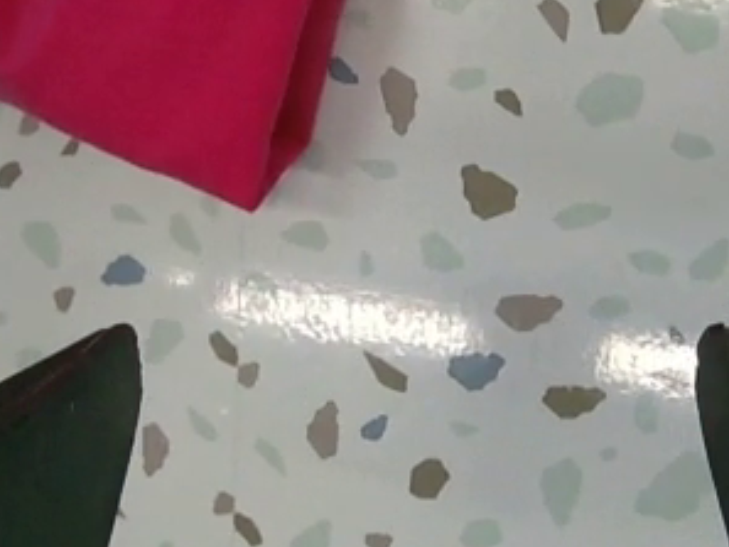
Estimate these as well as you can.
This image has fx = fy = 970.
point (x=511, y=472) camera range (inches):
12.1
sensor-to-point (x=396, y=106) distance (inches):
11.9
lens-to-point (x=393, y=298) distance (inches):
12.4
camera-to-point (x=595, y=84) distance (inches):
10.9
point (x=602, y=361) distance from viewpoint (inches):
11.4
